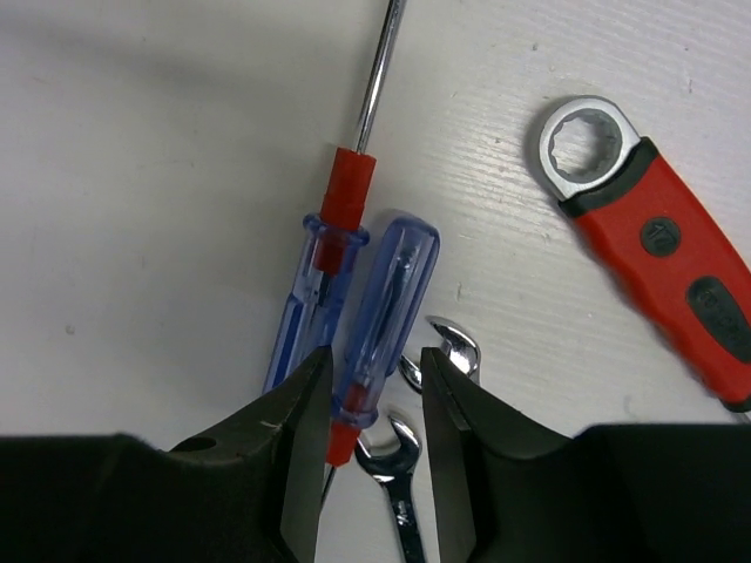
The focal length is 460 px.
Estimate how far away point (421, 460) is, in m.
0.198
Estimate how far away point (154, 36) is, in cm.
15.5
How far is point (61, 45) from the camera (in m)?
0.158
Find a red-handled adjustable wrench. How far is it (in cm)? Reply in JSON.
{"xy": [637, 214], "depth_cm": 15.1}
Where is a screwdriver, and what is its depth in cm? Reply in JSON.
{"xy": [411, 245], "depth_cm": 15.9}
